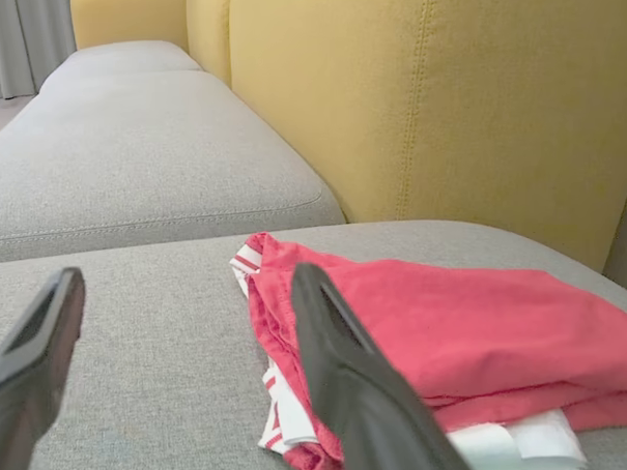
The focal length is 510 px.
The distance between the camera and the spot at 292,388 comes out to 0.237 m.
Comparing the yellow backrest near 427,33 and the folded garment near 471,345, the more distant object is the yellow backrest.
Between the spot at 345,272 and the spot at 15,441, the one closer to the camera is the spot at 15,441.
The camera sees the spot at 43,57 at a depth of 3.109 m.
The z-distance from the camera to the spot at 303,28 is 0.828 m.
